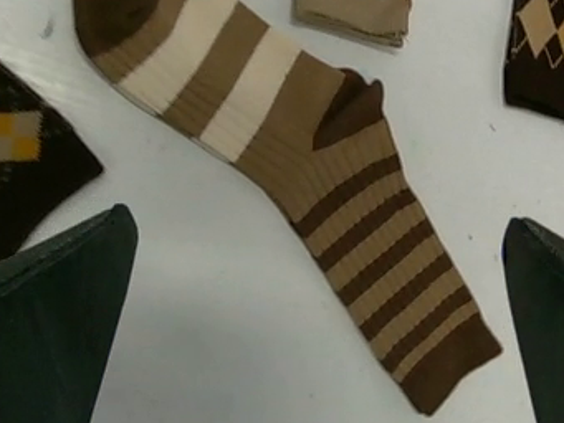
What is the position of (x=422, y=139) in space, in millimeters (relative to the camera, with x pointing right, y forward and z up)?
(89, 402, 46)

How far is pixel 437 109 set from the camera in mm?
406

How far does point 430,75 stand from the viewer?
0.40 m

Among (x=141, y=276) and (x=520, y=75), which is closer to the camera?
(x=141, y=276)

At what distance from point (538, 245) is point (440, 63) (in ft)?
1.00

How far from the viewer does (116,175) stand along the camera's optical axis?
335mm

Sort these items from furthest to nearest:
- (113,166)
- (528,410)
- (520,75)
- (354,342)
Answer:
(528,410) → (520,75) → (354,342) → (113,166)

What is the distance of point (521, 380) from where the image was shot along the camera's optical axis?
44.1 centimetres

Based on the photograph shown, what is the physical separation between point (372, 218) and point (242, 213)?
0.08 m

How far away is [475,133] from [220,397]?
22.7cm

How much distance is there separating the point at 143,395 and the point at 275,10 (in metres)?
0.22

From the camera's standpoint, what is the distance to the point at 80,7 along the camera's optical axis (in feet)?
1.01

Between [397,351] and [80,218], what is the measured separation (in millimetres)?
197

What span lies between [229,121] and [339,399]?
0.17 m

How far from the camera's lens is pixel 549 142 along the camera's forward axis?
0.44 metres

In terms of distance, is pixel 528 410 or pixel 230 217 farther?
pixel 528 410

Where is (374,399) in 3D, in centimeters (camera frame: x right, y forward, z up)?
(5.7, 39.8, -11.2)

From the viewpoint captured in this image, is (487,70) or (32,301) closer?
(32,301)

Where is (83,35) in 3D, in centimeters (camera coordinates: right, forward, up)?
(-9.4, 31.1, 8.4)

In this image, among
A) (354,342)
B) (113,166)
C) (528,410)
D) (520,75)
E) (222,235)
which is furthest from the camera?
(528,410)

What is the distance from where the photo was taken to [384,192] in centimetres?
38.6

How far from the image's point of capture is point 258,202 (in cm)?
36.5

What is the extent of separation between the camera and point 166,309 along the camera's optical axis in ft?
1.14
